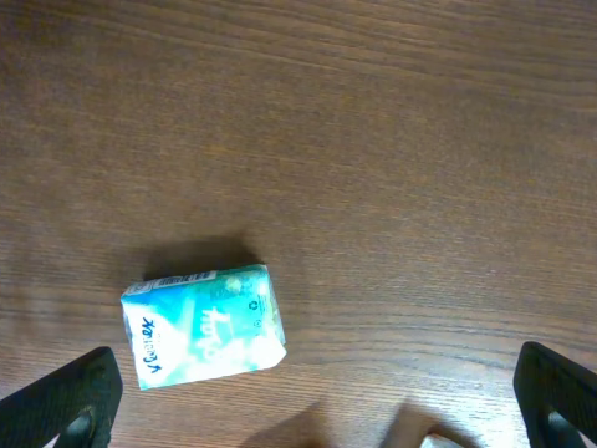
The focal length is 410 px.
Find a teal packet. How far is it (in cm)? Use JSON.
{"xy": [202, 317], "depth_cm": 20.1}
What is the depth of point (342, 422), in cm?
24.1
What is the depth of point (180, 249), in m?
0.225
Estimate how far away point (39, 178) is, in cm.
21.6
